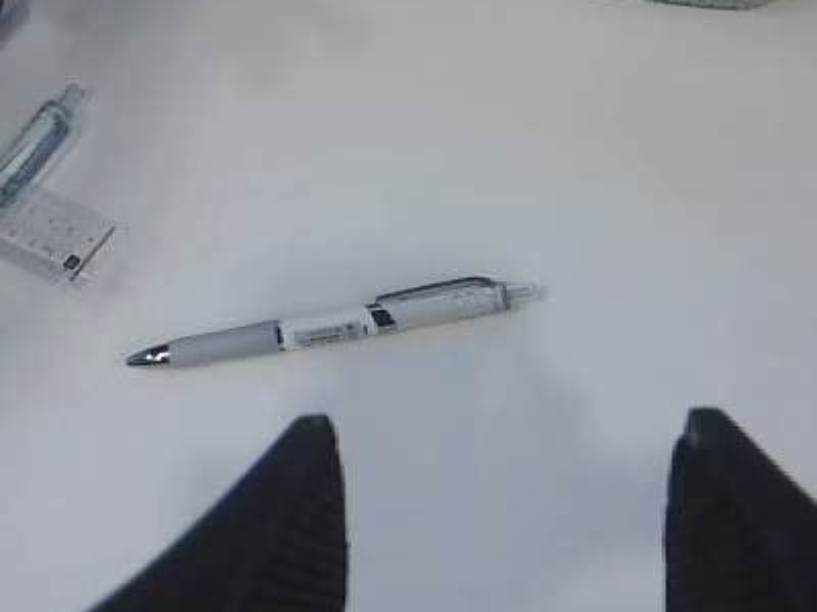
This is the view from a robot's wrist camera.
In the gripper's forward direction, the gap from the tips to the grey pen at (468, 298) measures 22.5 cm.
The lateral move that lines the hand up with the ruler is 16.9 cm left.
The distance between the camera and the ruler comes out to 38.9 cm.
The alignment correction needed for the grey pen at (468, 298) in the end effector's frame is 0.8 cm left and 10.2 cm down.
